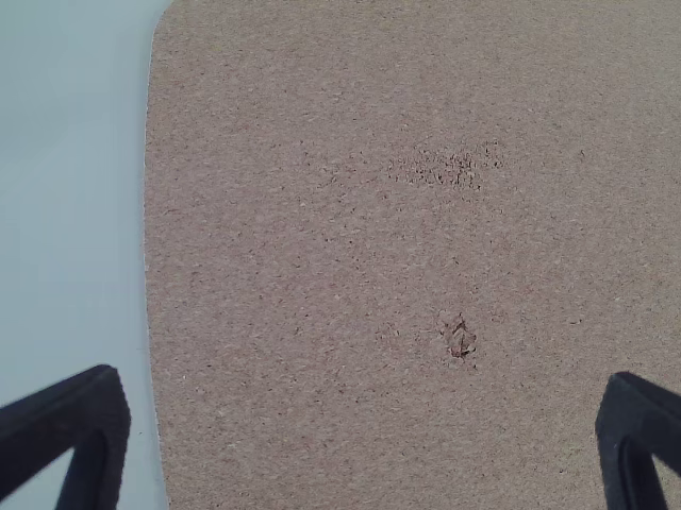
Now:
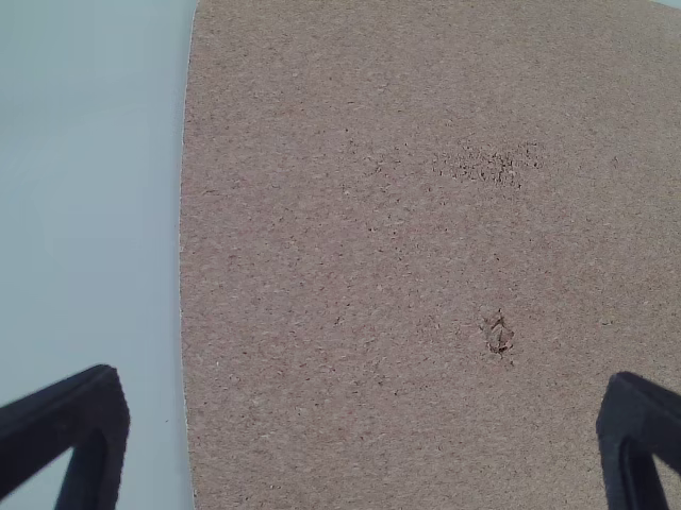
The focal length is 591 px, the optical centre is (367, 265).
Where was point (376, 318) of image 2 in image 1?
[334, 327]
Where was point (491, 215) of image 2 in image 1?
[449, 218]
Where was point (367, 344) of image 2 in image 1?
[327, 354]
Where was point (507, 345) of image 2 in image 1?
[469, 349]
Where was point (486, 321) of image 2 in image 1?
[447, 326]
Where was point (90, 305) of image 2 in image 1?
[66, 325]
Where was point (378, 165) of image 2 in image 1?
[333, 175]
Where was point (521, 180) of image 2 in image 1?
[481, 180]
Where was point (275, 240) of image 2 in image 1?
[234, 255]
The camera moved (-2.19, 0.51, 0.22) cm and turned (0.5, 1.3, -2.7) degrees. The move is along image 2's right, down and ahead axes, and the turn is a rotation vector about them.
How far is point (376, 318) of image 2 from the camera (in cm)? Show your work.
In image 1: (334, 327)
Lens distortion: small
Corrected for the turn = (334, 327) rotated by (-0.5, -1.3, 2.7) degrees = (317, 330)
Disparity in x = 317 − 376 = -59 px
Pixels from centre = 317 − 367 = -50 px
Depth = (focal length × move right − pixels from centre × move ahead) / disparity = (591 × (-2.19) − (-50) × 0.22) / (-59) = (-1294.29 − (-11)) / (-59) = -1283.29 / (-59) = 21.8 cm
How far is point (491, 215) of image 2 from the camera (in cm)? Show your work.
In image 1: (449, 218)
Lens distortion: small
Corrected for the turn = (449, 218) rotated by (-0.5, -1.3, 2.7) degrees = (437, 227)
Disparity in x = 437 − 491 = -54 px
Pixels from centre = 437 − 367 = 70 px
Depth = (focal length × move right − pixels from centre × move ahead) / disparity = (591 × (-2.19) − 70 × 0.22) / (-54) = (-1294.29 − 15.4) / (-54) = -1309.69 / (-54) = 24.3 cm
